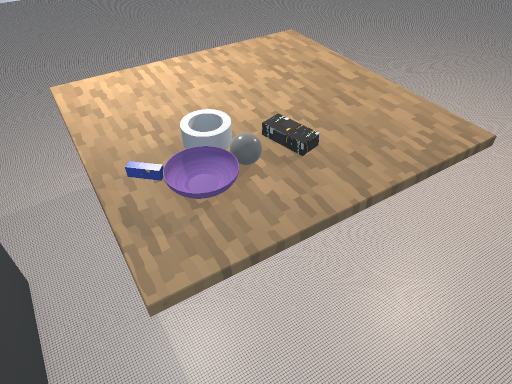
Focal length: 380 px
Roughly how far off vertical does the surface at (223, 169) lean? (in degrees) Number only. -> 59
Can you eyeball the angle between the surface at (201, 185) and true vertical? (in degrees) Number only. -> 90
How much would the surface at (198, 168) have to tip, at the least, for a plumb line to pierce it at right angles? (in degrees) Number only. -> 26
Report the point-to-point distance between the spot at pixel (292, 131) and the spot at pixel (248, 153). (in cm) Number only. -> 13.3
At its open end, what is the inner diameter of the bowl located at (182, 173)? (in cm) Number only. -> 14.1
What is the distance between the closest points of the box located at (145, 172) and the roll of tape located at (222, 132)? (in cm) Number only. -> 8.5
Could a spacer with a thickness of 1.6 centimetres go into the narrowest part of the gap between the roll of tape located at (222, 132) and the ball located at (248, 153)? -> Yep.
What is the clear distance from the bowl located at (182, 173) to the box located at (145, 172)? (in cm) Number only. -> 1.6
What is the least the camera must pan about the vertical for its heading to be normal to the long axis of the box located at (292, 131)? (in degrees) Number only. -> 44
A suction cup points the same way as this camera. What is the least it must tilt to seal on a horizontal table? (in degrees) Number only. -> 48
